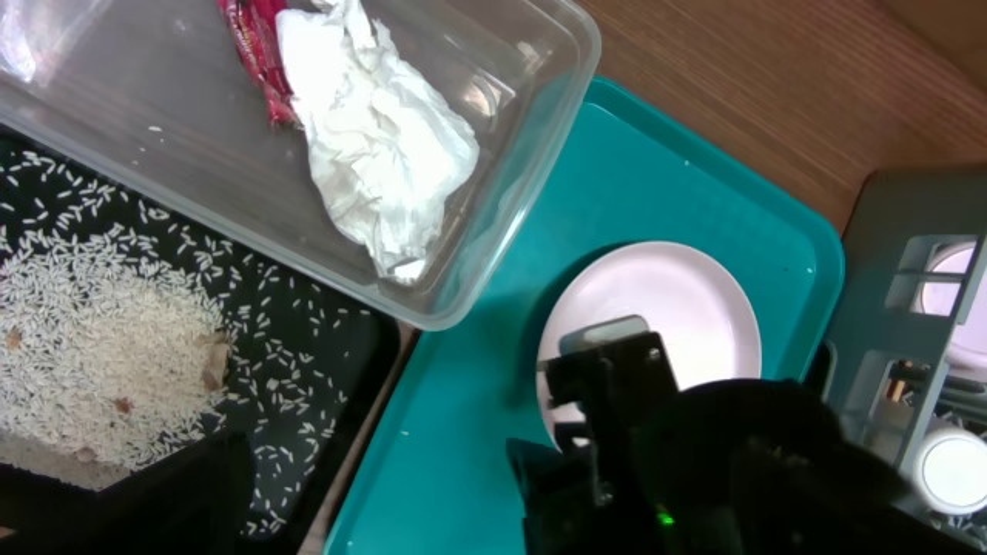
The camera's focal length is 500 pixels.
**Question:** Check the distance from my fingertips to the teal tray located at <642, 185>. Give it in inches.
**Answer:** Close to 12.9 in.

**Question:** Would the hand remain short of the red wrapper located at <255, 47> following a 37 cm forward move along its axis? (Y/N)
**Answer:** N

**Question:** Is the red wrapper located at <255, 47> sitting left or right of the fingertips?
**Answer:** Left, as far as I can tell.

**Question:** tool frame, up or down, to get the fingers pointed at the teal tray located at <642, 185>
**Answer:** In the tool frame, pointing straight at the teal tray located at <642, 185> requires the gripper to move down.

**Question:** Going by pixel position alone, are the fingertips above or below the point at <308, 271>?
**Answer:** In the frame, the fingertips are below the point at <308, 271>.

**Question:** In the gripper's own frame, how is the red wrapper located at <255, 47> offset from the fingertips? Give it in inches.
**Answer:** The gripper should go 5.2 in left, 2.6 in up and 9.1 in forward.

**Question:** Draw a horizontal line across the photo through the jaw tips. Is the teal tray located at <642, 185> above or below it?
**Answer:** The teal tray located at <642, 185> appears above the jaw tips in the photo.

